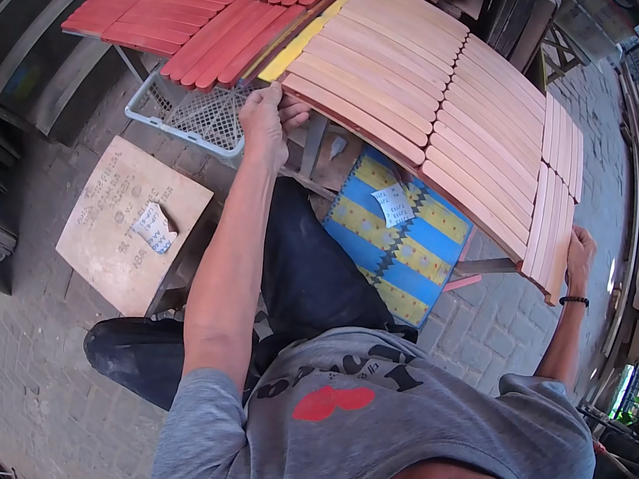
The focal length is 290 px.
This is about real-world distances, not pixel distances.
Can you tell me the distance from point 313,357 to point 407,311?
45.7 centimetres

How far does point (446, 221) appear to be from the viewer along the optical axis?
2.502 feet

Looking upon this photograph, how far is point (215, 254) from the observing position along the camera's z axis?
0.319 metres

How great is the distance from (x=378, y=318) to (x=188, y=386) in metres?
0.348

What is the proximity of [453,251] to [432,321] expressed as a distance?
32.4cm

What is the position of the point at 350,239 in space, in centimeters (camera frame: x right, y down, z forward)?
(8.0, 0.0, 74.8)

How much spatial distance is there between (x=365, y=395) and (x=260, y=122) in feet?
1.116

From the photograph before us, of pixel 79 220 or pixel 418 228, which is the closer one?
pixel 79 220

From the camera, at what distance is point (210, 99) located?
73.3 cm

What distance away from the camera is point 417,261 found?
759 mm

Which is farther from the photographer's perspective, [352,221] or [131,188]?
[352,221]

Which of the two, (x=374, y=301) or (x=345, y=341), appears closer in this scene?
(x=345, y=341)

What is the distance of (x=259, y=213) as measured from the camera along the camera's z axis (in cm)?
35.0

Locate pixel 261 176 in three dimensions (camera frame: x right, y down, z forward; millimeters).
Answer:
(-71, -79, 348)

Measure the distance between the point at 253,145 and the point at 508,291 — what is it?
3.758ft

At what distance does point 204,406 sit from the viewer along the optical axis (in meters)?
0.210

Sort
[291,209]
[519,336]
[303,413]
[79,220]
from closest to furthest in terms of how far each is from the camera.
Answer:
[303,413] < [291,209] < [79,220] < [519,336]

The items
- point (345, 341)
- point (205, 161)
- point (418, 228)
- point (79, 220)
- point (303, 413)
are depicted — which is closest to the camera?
point (303, 413)

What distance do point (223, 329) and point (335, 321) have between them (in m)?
0.224

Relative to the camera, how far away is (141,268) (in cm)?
52.4

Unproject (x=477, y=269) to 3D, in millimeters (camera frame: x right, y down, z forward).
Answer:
(433, 78, 699)

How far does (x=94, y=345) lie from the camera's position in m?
0.366

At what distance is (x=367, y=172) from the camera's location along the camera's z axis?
744 millimetres
